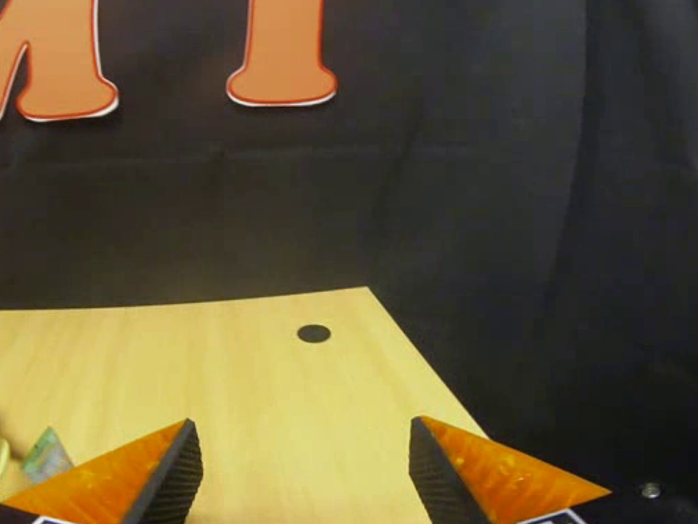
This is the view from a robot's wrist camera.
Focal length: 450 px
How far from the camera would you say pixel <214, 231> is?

712mm.

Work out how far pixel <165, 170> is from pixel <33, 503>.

630mm.

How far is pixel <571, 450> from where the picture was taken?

819mm.

